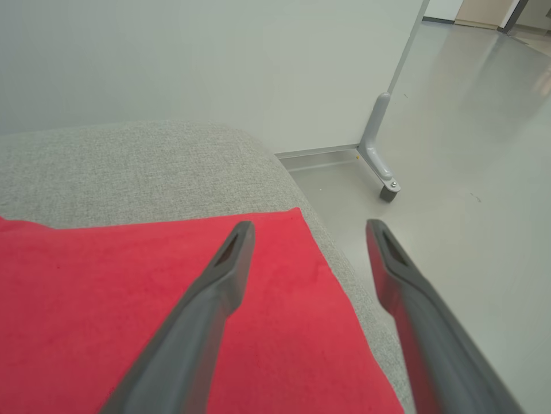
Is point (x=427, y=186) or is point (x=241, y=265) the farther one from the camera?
point (x=427, y=186)

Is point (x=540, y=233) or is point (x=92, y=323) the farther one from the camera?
point (x=540, y=233)

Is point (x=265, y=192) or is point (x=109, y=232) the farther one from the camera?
point (x=265, y=192)

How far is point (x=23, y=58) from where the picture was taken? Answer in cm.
44.5

